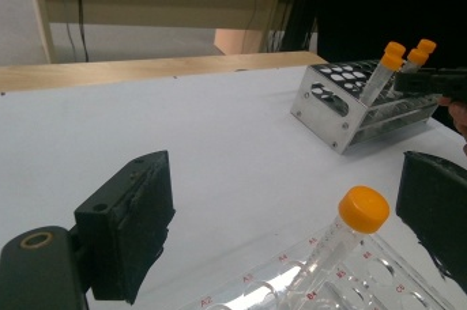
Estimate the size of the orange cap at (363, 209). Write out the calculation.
Physical span ≈ 1.9 cm
Edge pixels: (346, 195), (381, 223)
Span in pixels = √((381 − 346)² + (223 − 195)²) = 45 px
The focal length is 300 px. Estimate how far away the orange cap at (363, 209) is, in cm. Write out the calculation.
Distance = focal length × physical span / span in pixels = 300 × 1.9 / 45 = 12.7 cm
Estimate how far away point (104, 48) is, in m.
1.895
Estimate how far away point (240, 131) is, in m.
0.367
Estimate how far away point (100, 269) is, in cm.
6.6
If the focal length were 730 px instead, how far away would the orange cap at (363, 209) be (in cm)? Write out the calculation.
Distance = focal length × physical span / span in pixels = 730 × 1.9 / 45 = 30.8 cm
